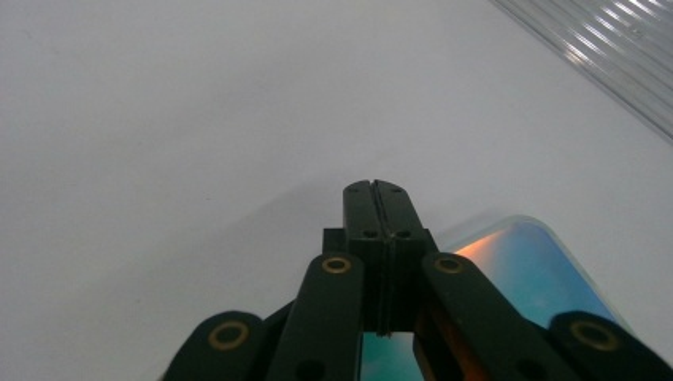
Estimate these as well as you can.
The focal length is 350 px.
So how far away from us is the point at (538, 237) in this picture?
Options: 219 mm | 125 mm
125 mm
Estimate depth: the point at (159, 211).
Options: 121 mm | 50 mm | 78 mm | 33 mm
121 mm
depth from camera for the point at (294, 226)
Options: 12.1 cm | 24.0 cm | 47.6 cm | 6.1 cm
12.1 cm
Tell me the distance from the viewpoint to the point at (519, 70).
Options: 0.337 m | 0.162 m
0.162 m
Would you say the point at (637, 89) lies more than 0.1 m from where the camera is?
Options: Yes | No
Yes
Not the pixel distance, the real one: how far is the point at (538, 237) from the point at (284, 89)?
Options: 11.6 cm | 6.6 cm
11.6 cm
